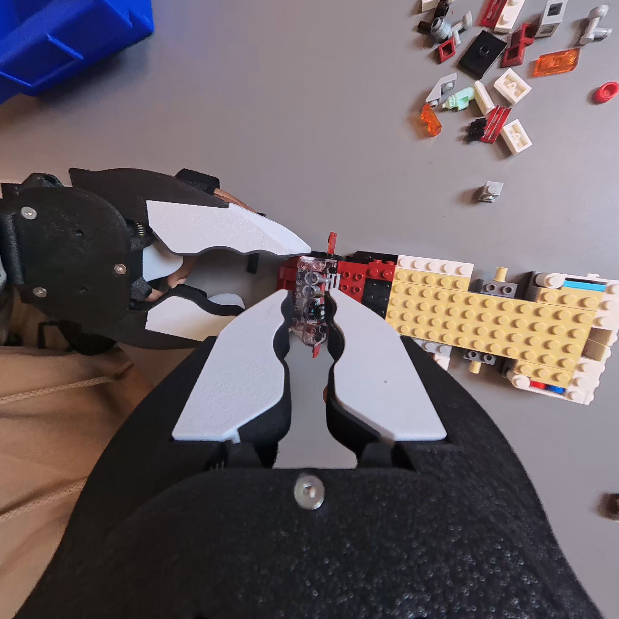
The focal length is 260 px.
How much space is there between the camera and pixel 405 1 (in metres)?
0.153

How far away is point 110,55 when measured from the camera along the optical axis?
0.774 ft

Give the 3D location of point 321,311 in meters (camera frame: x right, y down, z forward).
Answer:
(0.007, 0.001, 0.156)

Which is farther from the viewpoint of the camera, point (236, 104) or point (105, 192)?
point (236, 104)

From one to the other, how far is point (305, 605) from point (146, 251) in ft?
0.578

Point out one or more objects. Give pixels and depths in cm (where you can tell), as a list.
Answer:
- clear windscreen (309, 318)
- long brick vehicle (486, 318): 14.3 cm
- lone grey brick (489, 191): 14.3 cm
- blue bin (60, 43): 19.8 cm
- grey table (234, 117): 20.3 cm

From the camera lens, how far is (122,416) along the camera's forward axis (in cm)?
27.0

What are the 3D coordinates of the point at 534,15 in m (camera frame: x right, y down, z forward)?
(0.116, -0.151, 0.134)

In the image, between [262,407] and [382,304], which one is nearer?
[262,407]

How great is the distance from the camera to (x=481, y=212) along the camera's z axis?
0.155 metres

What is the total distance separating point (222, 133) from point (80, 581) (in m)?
0.251

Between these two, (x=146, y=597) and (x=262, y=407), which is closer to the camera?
(x=146, y=597)

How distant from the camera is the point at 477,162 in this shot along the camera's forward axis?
152mm

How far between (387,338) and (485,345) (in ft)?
0.289

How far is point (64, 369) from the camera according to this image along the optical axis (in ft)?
0.909

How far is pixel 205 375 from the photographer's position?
0.079 meters

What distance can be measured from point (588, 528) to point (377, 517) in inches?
8.55

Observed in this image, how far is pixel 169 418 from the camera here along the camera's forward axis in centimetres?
6.7
